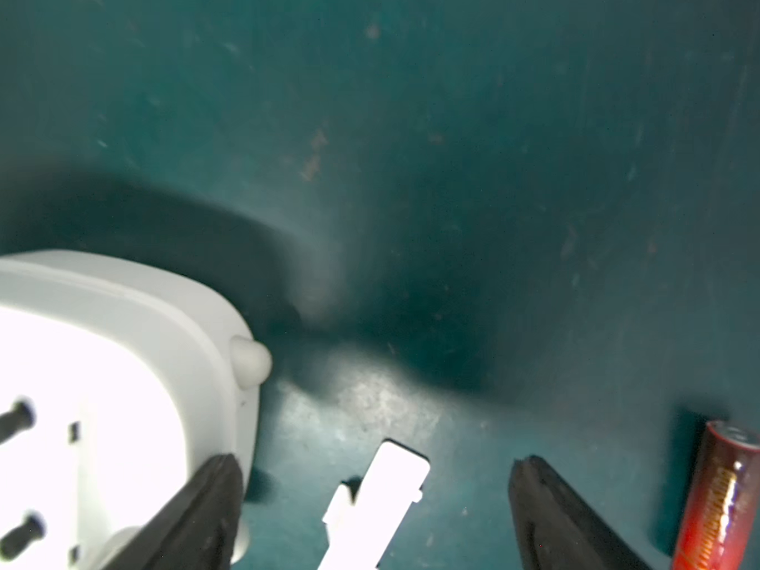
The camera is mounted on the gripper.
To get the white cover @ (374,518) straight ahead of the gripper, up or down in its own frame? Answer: Move the gripper down.
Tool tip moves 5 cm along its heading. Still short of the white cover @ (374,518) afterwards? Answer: no
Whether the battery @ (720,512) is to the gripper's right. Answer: yes
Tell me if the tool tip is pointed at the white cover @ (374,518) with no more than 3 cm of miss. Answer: no
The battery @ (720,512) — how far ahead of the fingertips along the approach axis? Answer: 0.6 cm from the fingertips.
